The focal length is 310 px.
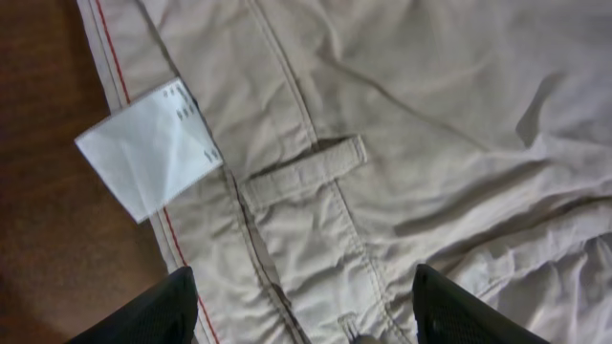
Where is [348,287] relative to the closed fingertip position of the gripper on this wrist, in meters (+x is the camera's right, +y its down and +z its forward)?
(0.021, 0.022, 0.056)

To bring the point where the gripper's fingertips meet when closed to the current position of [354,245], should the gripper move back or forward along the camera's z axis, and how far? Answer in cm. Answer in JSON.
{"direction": "forward", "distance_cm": 5.4}

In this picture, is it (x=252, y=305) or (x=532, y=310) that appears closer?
(x=252, y=305)

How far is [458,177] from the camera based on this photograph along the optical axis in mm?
157

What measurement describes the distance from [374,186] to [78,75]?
133 mm

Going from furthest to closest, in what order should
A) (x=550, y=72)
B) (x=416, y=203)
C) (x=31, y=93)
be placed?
(x=550, y=72)
(x=416, y=203)
(x=31, y=93)

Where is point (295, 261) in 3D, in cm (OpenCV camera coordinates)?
(-0.5, 4.3, 14.9)

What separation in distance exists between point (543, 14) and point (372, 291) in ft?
0.578

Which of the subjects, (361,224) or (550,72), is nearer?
(361,224)

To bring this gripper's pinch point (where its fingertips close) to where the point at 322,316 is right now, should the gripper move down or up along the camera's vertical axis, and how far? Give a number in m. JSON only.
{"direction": "down", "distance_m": 0.037}

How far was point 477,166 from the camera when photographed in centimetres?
15.9

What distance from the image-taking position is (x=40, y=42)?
0.118 m

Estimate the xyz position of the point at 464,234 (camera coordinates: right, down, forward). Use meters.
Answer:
(0.083, 0.033, 0.162)

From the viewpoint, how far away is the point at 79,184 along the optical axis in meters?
0.126

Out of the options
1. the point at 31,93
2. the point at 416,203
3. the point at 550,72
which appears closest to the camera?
the point at 31,93

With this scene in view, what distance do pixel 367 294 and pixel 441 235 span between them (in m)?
0.048

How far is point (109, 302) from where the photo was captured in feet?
0.435

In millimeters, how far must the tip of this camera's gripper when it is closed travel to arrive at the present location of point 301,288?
60

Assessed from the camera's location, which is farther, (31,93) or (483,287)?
(483,287)

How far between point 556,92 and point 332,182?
0.457ft

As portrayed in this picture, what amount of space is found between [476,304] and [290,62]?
4.57 inches

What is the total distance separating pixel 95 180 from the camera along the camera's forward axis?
0.127 metres

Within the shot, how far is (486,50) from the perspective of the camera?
0.534 feet

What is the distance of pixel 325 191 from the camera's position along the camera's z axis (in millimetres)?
144

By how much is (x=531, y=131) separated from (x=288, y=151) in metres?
0.132

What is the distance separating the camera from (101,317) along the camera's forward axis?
133 millimetres

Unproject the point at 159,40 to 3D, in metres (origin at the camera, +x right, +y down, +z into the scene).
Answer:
(-0.061, -0.055, 0.127)
